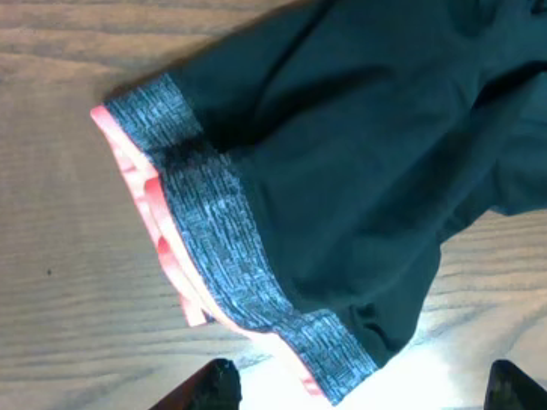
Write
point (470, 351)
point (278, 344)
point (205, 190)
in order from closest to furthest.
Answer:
point (205, 190)
point (278, 344)
point (470, 351)

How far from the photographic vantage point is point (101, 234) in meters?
0.313

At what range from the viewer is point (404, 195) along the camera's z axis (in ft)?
0.909

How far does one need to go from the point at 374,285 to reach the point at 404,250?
0.026 meters

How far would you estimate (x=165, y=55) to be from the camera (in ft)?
0.985

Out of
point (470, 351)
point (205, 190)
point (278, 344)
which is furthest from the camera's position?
point (470, 351)

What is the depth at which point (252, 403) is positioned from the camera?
322 mm

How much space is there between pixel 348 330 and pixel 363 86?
0.474 feet

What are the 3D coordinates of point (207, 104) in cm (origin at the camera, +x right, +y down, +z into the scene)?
(-3.7, -5.8, 29.5)

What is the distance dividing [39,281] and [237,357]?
127 mm

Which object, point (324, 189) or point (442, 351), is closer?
point (324, 189)

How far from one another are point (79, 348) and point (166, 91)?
0.166 metres

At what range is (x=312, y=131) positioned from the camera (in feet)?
0.892

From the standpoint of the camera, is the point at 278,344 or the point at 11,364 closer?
the point at 278,344

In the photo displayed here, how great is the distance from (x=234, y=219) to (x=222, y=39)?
111 millimetres

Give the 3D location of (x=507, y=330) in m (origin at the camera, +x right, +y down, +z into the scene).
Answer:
(0.159, 0.086, 0.311)

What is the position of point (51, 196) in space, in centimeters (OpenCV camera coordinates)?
(-12.8, -0.5, 31.2)

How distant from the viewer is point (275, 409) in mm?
322

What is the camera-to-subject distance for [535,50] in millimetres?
282

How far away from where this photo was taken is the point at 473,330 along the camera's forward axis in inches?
12.26

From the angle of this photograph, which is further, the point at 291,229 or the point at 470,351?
the point at 470,351

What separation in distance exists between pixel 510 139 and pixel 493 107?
0.027m

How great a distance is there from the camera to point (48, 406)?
32.6 cm
